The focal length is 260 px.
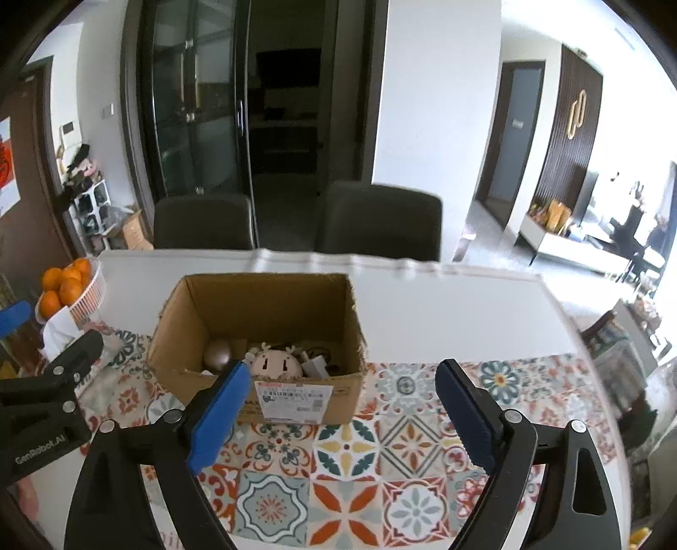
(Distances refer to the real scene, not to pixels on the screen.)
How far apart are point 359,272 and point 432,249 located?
30.9 cm

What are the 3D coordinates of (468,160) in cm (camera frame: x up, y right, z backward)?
(71.9, 69.2, -118.5)

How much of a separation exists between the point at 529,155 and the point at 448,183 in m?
1.681

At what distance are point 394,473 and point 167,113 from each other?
1.925 meters

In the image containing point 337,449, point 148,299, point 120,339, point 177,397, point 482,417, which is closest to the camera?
point 482,417

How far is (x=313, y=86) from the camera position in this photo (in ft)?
7.694

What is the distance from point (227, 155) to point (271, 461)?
5.147 feet

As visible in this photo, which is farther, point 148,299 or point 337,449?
point 148,299

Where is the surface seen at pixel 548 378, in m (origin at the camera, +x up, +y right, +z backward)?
(-0.175, 0.413, -0.379)

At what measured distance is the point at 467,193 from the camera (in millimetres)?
1322

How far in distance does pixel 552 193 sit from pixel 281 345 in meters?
2.909

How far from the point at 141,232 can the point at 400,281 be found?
6.129ft

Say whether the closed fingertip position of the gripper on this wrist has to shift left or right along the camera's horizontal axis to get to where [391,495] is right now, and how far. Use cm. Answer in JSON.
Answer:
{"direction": "right", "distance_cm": 6.2}

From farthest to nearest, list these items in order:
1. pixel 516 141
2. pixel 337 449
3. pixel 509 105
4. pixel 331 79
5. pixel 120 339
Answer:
pixel 516 141, pixel 509 105, pixel 331 79, pixel 120 339, pixel 337 449

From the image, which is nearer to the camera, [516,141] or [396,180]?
[396,180]

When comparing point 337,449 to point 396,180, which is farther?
point 396,180

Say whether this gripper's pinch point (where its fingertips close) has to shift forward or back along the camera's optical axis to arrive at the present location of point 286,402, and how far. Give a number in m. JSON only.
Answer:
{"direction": "forward", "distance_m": 0.130}

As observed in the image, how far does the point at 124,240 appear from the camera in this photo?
4.327 feet

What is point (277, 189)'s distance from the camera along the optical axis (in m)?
2.797

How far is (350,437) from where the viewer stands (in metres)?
0.319

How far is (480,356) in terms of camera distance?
1.402 ft

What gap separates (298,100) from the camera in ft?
8.080

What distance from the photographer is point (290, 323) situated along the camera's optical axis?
38.7 centimetres

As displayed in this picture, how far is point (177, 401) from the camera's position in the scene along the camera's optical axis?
327 mm

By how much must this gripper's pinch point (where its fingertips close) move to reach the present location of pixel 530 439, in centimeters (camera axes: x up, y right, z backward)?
(-0.9, 5.6, 7.5)

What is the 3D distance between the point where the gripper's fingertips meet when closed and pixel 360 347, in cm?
12.5

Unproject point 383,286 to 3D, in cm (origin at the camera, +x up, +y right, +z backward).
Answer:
(1.1, 9.0, -55.9)
